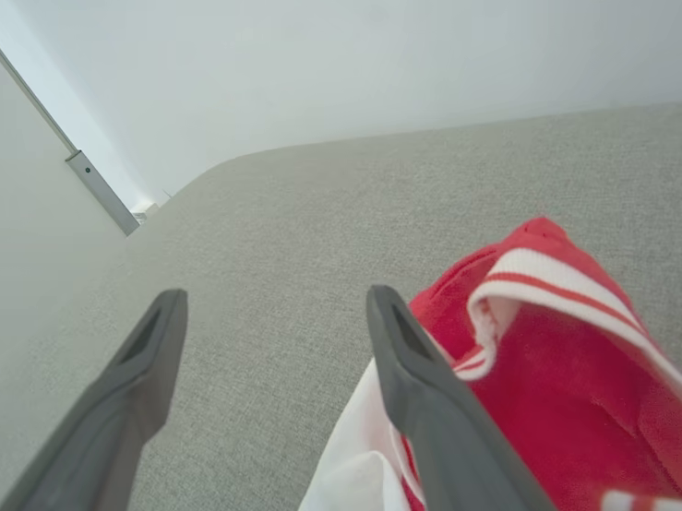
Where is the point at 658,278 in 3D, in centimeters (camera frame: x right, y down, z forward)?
(12.3, 0.9, 18.6)

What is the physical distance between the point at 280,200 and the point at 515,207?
199 mm

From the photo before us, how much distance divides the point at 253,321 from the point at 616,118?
0.248 meters

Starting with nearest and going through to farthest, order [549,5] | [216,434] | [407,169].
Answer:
[216,434], [407,169], [549,5]

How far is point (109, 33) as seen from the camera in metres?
0.762

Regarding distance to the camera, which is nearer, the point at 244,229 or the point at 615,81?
the point at 244,229

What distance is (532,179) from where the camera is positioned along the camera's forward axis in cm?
27.0

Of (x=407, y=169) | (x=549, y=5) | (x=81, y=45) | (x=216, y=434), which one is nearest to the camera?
(x=216, y=434)

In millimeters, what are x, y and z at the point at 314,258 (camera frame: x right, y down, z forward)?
(-17, 2, 295)

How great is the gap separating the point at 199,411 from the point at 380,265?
13.0 cm

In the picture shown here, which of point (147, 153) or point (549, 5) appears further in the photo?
point (147, 153)

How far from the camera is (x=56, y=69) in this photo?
886mm

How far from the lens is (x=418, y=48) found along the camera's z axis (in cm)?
55.6

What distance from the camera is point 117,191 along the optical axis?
1.003 m

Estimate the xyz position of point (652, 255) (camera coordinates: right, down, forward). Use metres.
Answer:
(0.126, 0.000, 0.195)

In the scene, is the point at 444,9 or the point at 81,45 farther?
the point at 81,45

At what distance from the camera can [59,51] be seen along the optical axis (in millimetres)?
849

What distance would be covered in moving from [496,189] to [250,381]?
17.7 centimetres

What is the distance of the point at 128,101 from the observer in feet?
2.789

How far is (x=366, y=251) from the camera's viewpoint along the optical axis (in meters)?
0.277

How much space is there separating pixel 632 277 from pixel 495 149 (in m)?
0.147

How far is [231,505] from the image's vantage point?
0.190m

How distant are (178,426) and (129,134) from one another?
84.0 centimetres
